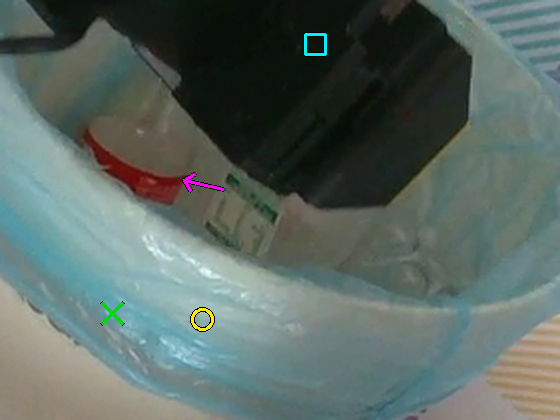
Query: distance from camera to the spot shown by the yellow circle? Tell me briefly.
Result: Maybe 22.2 cm.
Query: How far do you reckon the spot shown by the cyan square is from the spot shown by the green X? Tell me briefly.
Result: Close to 9.7 cm.
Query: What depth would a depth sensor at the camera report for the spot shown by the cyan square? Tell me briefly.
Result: Somewhere near 20.0 cm.
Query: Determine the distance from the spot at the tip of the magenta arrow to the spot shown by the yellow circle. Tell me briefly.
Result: About 22.0 cm.
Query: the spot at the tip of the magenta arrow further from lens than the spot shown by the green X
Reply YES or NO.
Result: YES
